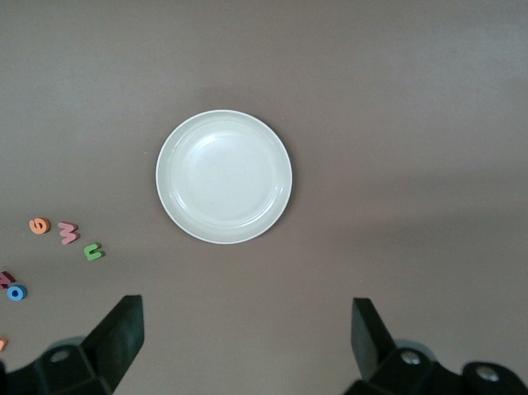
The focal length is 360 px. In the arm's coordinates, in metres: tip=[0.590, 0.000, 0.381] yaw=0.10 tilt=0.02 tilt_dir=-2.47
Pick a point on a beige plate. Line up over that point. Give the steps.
Beige plate: pixel (224, 176)
Going straight down, the gripper lands at: (268, 184)
Error right in the image ≈ -0.066 m
Error up in the image ≈ 0.013 m
Image right, in the arm's axes = (cos(yaw), sin(yaw)) = (cos(0.10), sin(0.10)) = (0.995, 0.100)
Image up, in the arm's axes = (-sin(yaw), cos(yaw)) = (-0.100, 0.995)
Move = error right × image right + error up × image up = -0.066 × (0.995, 0.100) + 0.013 × (-0.100, 0.995) = (-0.067, 0.006) m
New position = tip + move = (0.590, 0.000) + (-0.067, 0.006) = (0.523, 0.006) m
Distance to move = √((-0.067)² + 0.006²) = 0.067 m
Already lined up (within 0.02 m)? 0.067 ≥ 0.02, so no
